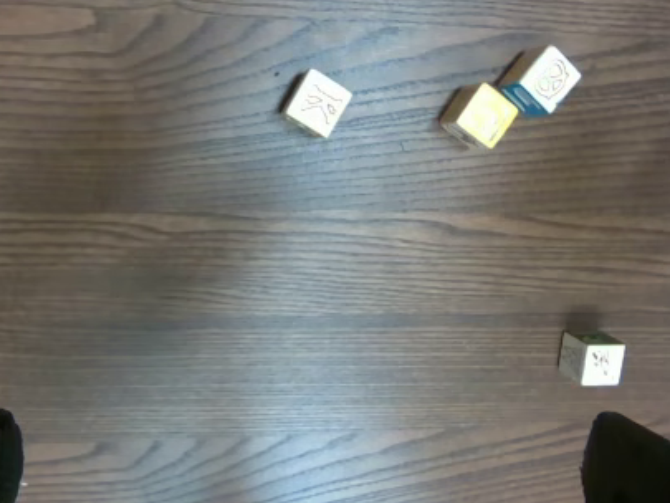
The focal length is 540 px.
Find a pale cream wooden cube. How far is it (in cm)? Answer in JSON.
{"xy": [320, 100], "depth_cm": 31.4}
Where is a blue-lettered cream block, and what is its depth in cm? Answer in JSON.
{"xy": [541, 78], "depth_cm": 32.6}
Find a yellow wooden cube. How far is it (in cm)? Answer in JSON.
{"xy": [478, 118], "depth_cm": 32.7}
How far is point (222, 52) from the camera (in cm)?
33.0
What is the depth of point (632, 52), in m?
0.36
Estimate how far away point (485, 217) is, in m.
0.37
